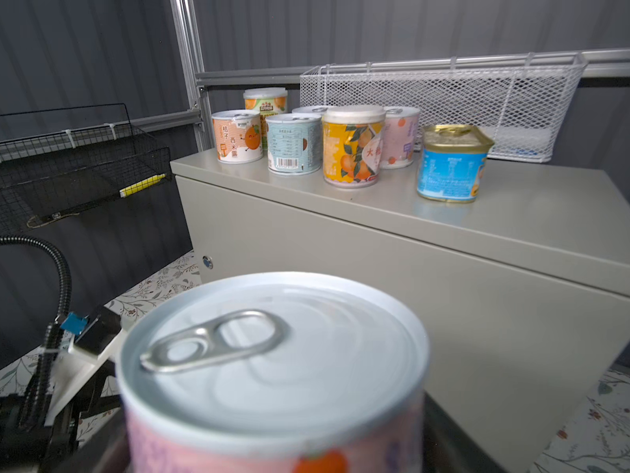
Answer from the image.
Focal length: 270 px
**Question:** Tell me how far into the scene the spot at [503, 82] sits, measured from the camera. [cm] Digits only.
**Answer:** 36.9

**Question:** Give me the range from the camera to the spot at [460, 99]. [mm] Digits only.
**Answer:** 398

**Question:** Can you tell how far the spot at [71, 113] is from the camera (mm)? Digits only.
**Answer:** 509

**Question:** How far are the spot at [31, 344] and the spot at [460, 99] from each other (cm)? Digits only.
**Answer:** 97.1

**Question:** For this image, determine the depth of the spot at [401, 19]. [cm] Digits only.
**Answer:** 48.7

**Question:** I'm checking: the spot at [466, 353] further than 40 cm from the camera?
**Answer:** no

